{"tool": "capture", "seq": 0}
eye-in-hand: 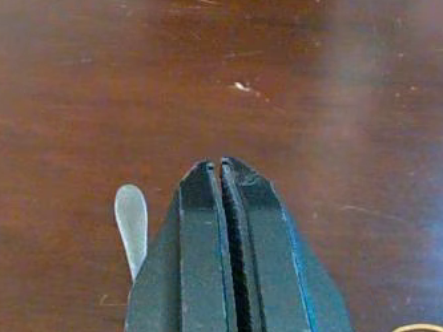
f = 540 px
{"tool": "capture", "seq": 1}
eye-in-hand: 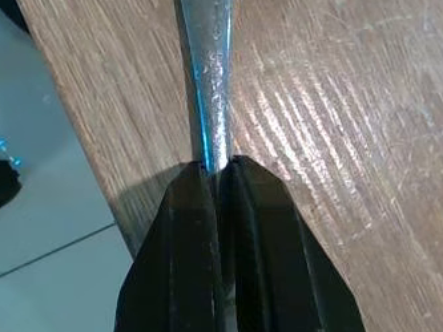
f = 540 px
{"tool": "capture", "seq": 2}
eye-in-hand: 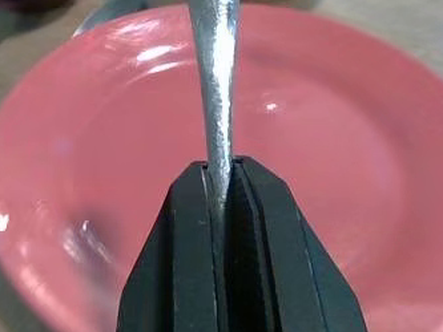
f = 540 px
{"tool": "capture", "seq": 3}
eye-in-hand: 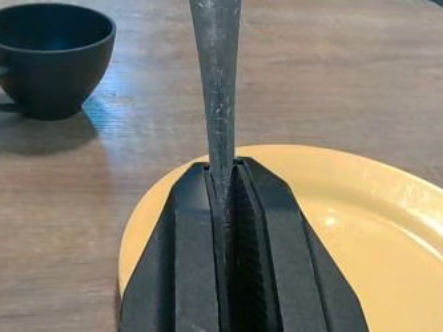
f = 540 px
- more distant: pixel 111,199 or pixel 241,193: Pixel 111,199.
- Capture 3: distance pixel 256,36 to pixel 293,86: 12 cm.
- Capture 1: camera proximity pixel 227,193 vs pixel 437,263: Pixel 227,193.
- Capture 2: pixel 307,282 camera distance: 7 cm.
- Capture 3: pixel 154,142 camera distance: 36 cm.
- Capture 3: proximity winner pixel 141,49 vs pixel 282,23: Pixel 141,49.
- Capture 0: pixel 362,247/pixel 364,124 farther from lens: Pixel 364,124.
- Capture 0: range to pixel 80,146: 34 cm.
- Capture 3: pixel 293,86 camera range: 47 cm.
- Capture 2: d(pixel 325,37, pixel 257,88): 5 cm.
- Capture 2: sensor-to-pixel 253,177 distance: 9 cm.
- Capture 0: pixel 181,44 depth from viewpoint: 47 cm.
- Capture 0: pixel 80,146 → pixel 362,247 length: 18 cm.
